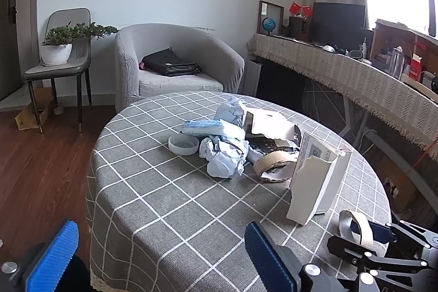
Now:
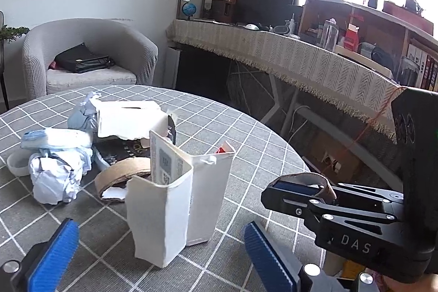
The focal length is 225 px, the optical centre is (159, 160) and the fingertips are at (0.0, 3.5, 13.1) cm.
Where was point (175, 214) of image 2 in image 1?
[325, 184]
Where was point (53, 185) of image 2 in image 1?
[228, 163]
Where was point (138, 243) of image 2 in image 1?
[293, 205]
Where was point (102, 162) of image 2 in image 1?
[255, 152]
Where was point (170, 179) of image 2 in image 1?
[328, 160]
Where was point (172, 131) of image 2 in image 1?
[297, 137]
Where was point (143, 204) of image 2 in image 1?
[311, 175]
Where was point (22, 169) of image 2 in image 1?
[188, 149]
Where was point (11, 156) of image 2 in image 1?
[170, 138]
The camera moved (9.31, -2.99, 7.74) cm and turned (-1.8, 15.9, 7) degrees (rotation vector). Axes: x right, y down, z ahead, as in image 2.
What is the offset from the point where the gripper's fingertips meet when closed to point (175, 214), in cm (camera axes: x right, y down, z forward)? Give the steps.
Match in image 1: (325, 184)
Lens distortion: too large to triangulate
Estimated depth ≈ 12.0 cm
Right of the camera = (x − centre x) × depth ÷ focal length = (175 − 159) × 12.0 ÷ 225 = 0.9 cm
Down from the camera = (y − centre y) × depth ÷ focal length = (214 − 160) × 12.0 ÷ 225 = 2.9 cm
From the fingertips = (right, down, depth) − fingertips = (0.9, 2.9, 12.0) − (0.0, 3.5, 13.1) = (0.9, -0.6, -1.1) cm
If I closed now, would that point be between the fingertips? yes
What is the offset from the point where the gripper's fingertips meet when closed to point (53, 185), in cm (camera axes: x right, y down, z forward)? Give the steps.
Match in image 1: (228, 163)
Lens distortion: too large to triangulate
Estimated depth ≈ 16.9 cm
Right of the camera ≈ -8.7 cm
Down from the camera ≈ 2.0 cm
From the fingertips = (right, down, depth) − fingertips = (-8.7, 2.0, 16.9) − (0.0, 3.5, 13.1) = (-8.7, -1.5, 3.8) cm
If I closed now, would that point be between the fingertips? no
